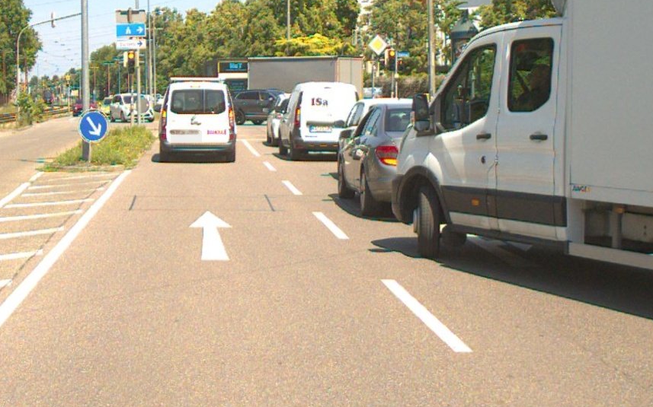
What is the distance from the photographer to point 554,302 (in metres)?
9.76

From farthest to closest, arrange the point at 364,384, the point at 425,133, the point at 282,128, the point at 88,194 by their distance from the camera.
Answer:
the point at 282,128 > the point at 88,194 > the point at 425,133 > the point at 364,384

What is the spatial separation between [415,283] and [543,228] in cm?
118

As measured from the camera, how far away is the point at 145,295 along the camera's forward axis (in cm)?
948

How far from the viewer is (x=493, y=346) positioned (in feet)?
25.6

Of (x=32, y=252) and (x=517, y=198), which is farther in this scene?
(x=32, y=252)

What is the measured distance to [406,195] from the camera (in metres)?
12.6

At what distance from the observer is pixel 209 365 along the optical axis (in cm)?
703

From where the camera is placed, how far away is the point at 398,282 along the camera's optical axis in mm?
10462

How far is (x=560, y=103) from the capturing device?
408 inches

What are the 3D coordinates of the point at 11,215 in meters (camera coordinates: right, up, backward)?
(-3.99, -0.16, -15.36)

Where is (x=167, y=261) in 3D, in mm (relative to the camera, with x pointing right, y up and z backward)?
(-1489, -516, -11480)

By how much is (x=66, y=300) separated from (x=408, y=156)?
15.0ft

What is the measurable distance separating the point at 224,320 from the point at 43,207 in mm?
8778

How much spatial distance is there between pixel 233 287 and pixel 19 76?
67.2m

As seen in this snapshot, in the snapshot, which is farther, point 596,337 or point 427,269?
point 427,269

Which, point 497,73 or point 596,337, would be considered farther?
point 497,73

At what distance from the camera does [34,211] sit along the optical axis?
52.6 feet

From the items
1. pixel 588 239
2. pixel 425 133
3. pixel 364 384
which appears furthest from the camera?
pixel 425 133

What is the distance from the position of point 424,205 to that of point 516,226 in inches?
51.6

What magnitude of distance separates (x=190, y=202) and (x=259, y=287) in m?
7.84

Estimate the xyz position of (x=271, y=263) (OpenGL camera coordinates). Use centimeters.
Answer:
(-51, -52, -1137)

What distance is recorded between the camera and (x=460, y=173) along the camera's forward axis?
38.3 ft
